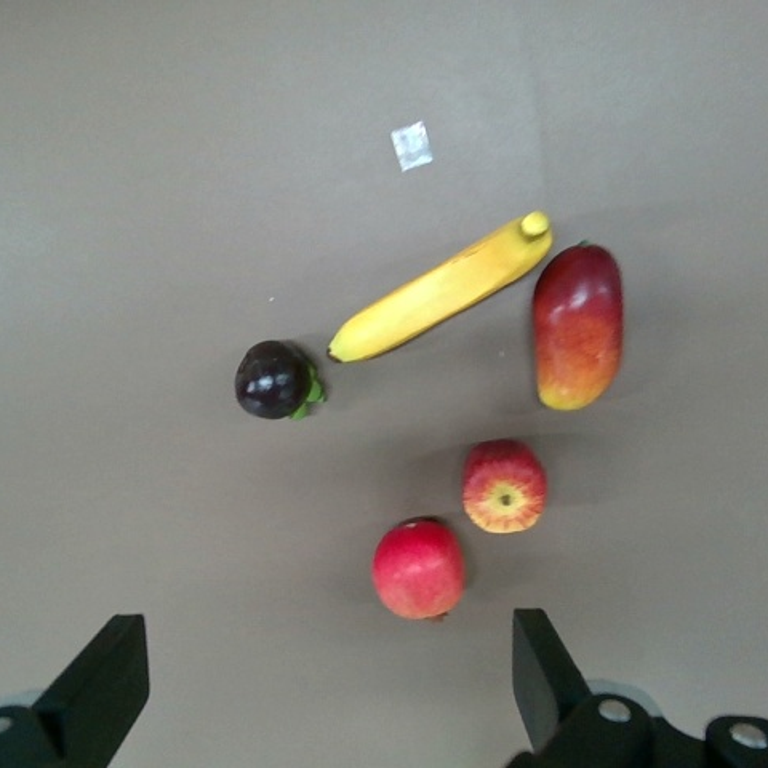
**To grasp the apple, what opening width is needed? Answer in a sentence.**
The width of the apple is 2.4 inches.

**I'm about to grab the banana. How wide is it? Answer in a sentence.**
The breadth of the banana is about 1.5 inches.

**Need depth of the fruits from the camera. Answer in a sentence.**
From where the picture was taken, the fruits is about 19.2 inches away.

